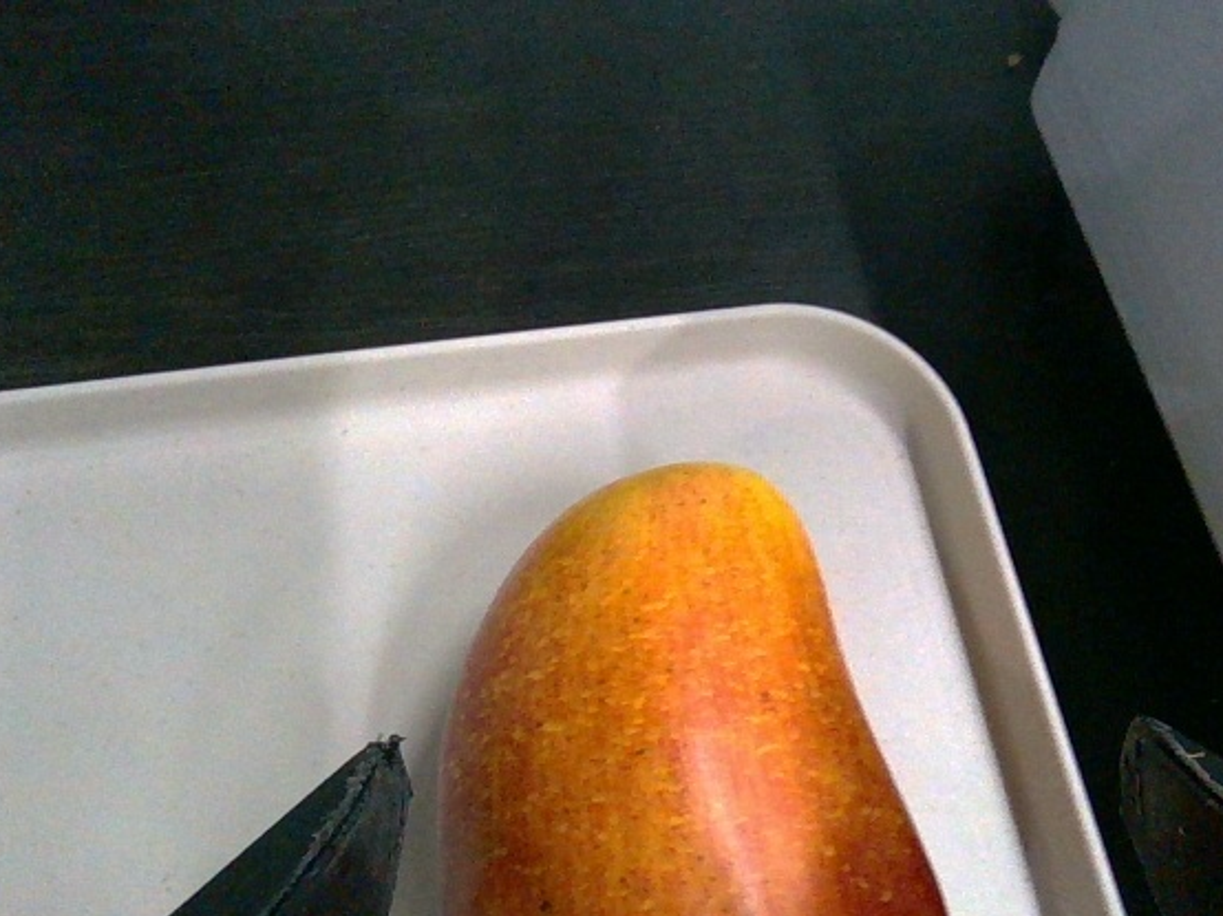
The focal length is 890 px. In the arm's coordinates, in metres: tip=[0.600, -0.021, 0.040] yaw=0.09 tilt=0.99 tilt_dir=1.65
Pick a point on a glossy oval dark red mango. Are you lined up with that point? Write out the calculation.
Glossy oval dark red mango: pixel (694, 817)
Where the gripper would land if it went straight down: (754, 754)
Error right in the image ≈ -0.008 m
Error up in the image ≈ -0.007 m
Image right, in the arm's axes = (cos(yaw), sin(yaw)) = (cos(0.09), sin(0.09)) = (0.996, 0.090)
Image up, in the arm's axes = (-sin(yaw), cos(yaw)) = (-0.090, 0.996)
Move = error right × image right + error up × image up = -0.008 × (0.996, 0.090) + (-0.007) × (-0.090, 0.996) = (-0.007, -0.008) m
Target = tip + move = (0.600, -0.021) + (-0.007, -0.008) = (0.593, -0.029) m
Distance to move = √((-0.007)² + (-0.008)²) = 0.011 m
Lined up (within 0.02 m)? 0.011 < 0.02, so yes
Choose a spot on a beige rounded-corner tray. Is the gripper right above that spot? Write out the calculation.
Beige rounded-corner tray: pixel (175, 638)
Where the gripper would land if it went straight down: (754, 754)
Error right in the image ≈ -0.101 m
Error up in the image ≈ 0.035 m
Image right, in the arm's axes = (cos(yaw), sin(yaw)) = (cos(0.09), sin(0.09)) = (0.996, 0.090)
Image up, in the arm's axes = (-sin(yaw), cos(yaw)) = (-0.090, 0.996)
Move = error right × image right + error up × image up = -0.101 × (0.996, 0.090) + 0.035 × (-0.090, 0.996) = (-0.104, 0.026) m
Target = tip + move = (0.600, -0.021) + (-0.104, 0.026) = (0.496, 0.005) m
Distance to move = √((-0.104)² + 0.026²) = 0.107 m
Lined up (within 0.02 m)? 0.107 ≥ 0.02, so no
